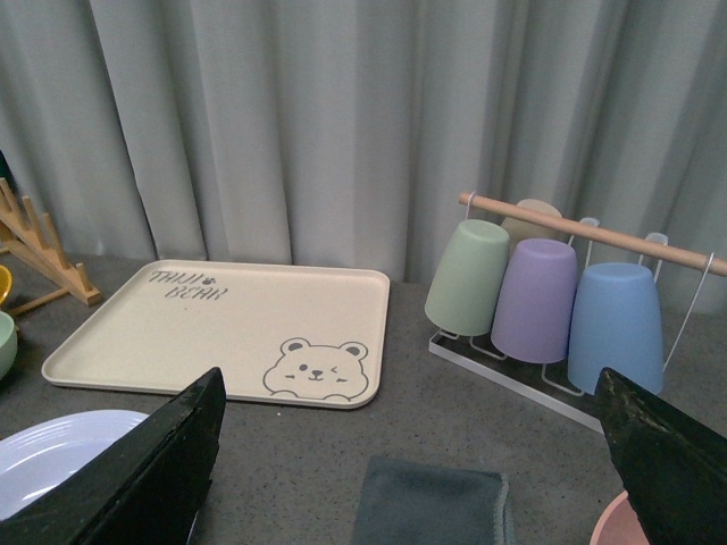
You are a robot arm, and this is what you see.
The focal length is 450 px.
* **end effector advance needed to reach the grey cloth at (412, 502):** 15 cm.
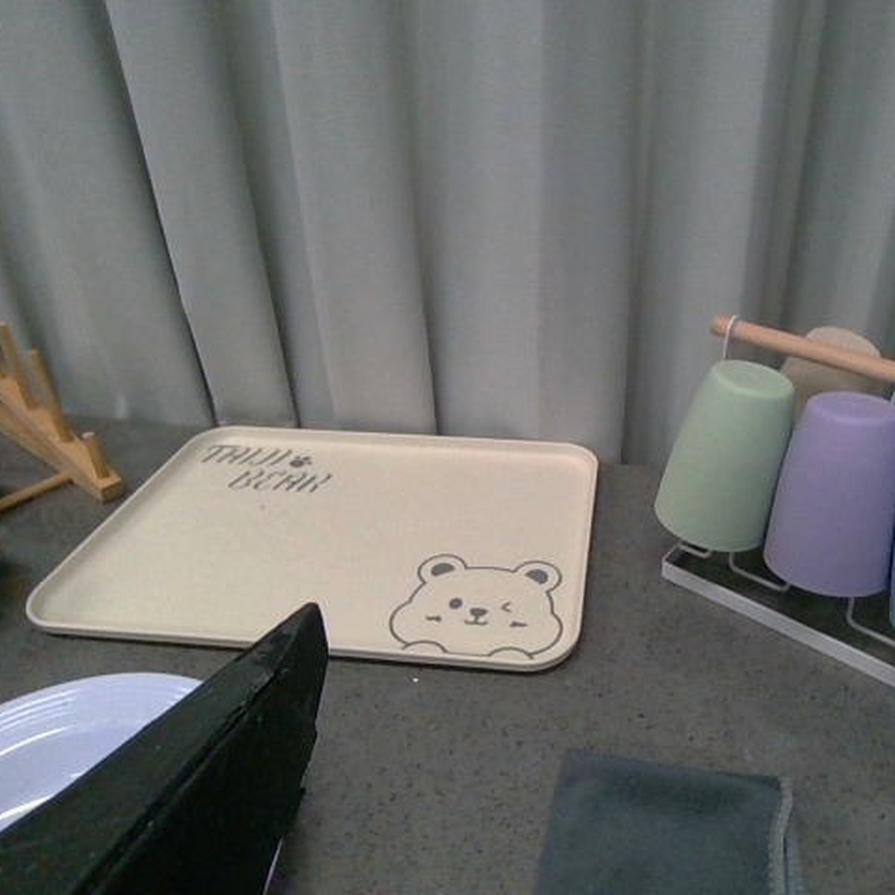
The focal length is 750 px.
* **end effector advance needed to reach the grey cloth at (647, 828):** 15 cm.
